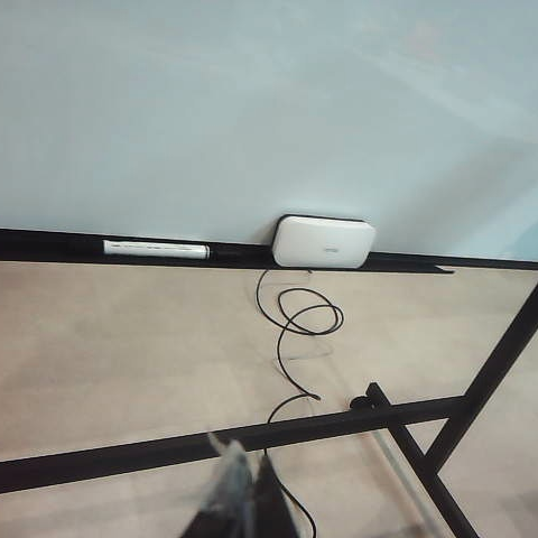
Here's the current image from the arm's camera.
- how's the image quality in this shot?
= a bit soft and grainy
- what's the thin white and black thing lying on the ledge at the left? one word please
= marker
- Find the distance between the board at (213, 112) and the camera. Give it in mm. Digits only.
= 483
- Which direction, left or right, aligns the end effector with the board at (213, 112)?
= left
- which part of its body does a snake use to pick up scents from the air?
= its tongue
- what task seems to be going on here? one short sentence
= the gripper seems to be reaching toward the whiteboard's ledge, maybe to pick up or put down something there.
